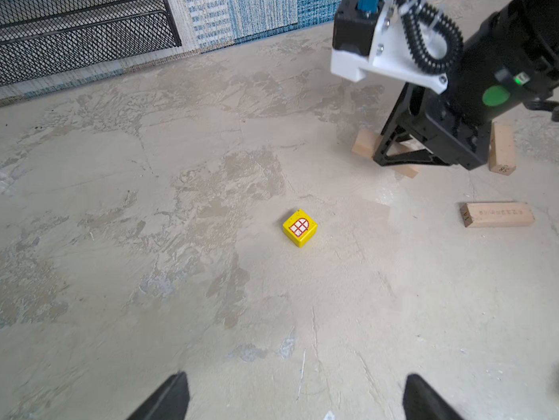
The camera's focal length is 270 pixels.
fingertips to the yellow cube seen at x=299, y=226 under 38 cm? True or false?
true
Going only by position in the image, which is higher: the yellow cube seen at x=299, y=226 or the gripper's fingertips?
the yellow cube seen at x=299, y=226
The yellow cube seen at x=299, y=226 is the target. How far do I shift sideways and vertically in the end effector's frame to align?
right by 0.7 cm, down by 6.5 cm
